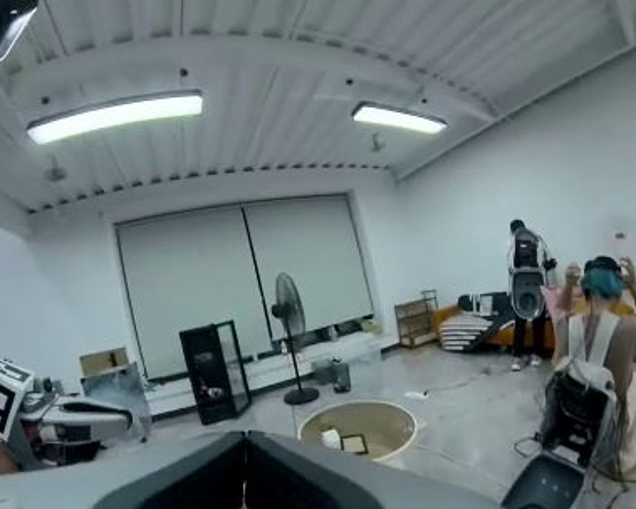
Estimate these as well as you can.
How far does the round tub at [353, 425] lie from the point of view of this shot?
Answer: approx. 1.36 metres
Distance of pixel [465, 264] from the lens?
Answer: approx. 3.88 metres
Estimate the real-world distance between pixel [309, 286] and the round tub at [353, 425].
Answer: approx. 2.52 metres
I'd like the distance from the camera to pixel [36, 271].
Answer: approx. 2.06 metres
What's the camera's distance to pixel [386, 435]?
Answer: approx. 1.19 metres
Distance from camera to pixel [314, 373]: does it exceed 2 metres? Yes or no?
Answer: yes
